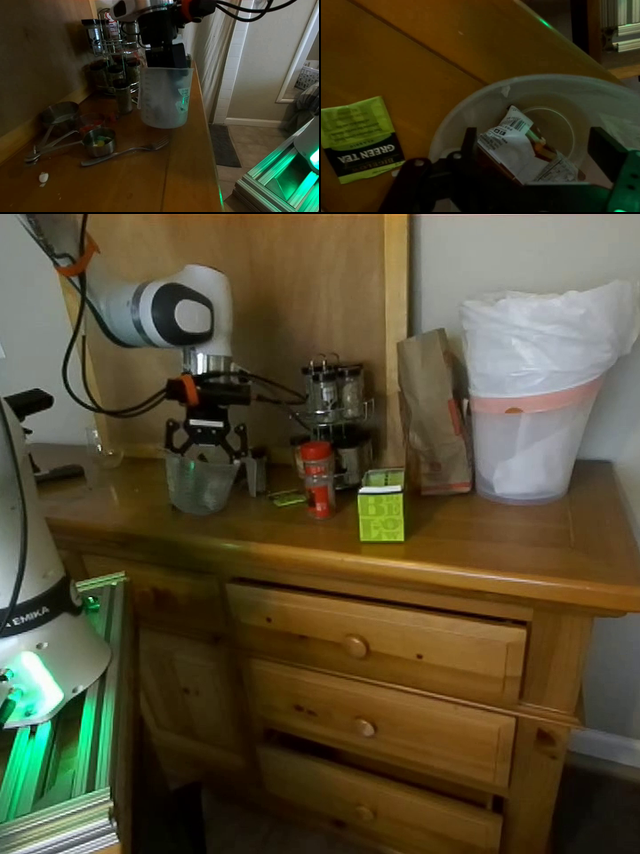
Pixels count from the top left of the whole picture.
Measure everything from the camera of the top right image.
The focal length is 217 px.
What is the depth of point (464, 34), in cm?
20.4
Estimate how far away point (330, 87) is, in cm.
19.4
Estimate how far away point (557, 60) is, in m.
0.226
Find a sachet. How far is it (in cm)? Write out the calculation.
Position in the image: (358, 141)
Endpoints: (344, 105), (370, 177)
Size in the image = √((370 − 344)² + (177 − 105)²) = 77 px
Real size ≈ 7.6 cm
Distance = focal length × real size / size in the image = 217 × 7.6 / 77 = 21.4 cm
